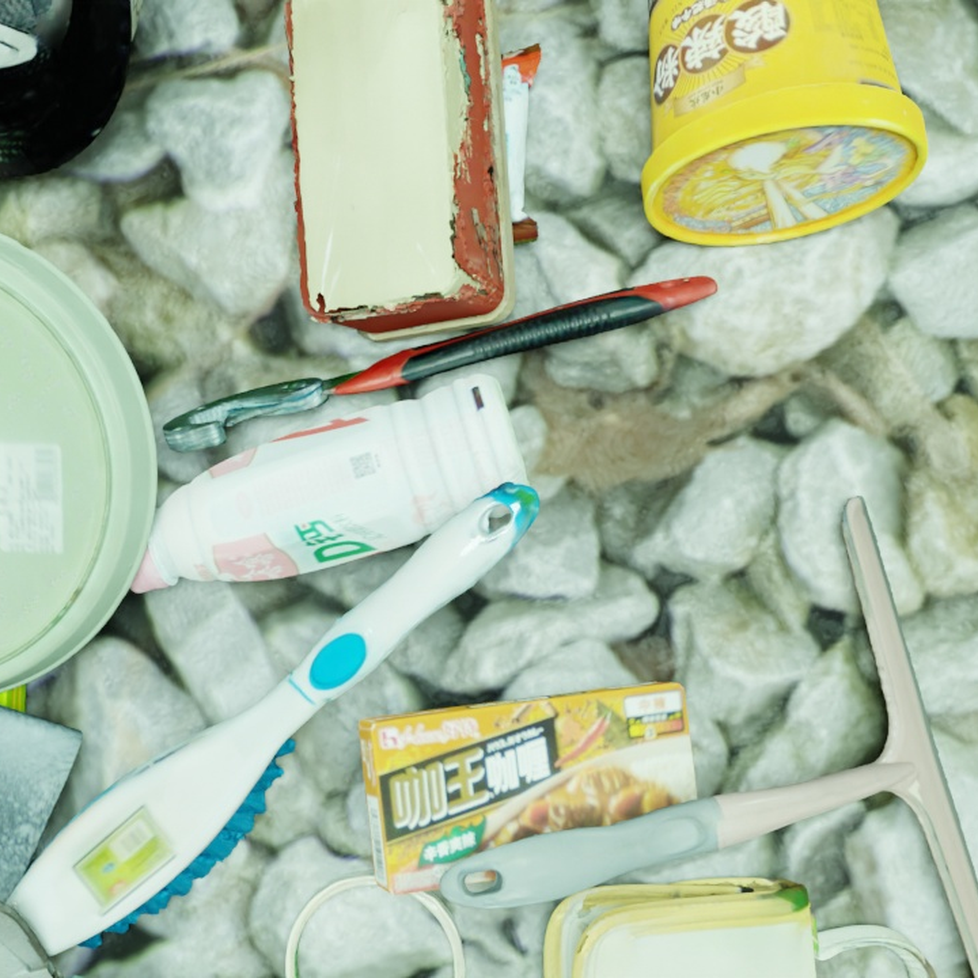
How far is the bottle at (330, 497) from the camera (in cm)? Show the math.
Edges: (133, 580), (521, 451)
True size across the view ≈ 19.5 cm
Apparent size = √((521 - 133)² + (580 - 451)²) = 409 px
Focal length ≈ 1250 px
Distance = focal length · true size / apparent size = 1250 · 19.5 / 409 = 59.6 cm
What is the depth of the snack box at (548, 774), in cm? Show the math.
Edges: (367, 808), (694, 768)
True size across the view ≈ 15.0 cm
Apparent size = √((694 - 367)² + (808 - 768)²) = 329 px
Distance = focal length · true size / apparent size = 1250 · 15.0 / 329 = 57.0 cm
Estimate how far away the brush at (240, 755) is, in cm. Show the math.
Edges: (21, 916), (538, 510)
True size across the view ≈ 29.7 cm
Apparent size = √((538 - 21)² + (916 - 510)²) = 657 px
Distance = focal length · true size / apparent size = 1250 · 29.7 / 657 = 56.5 cm
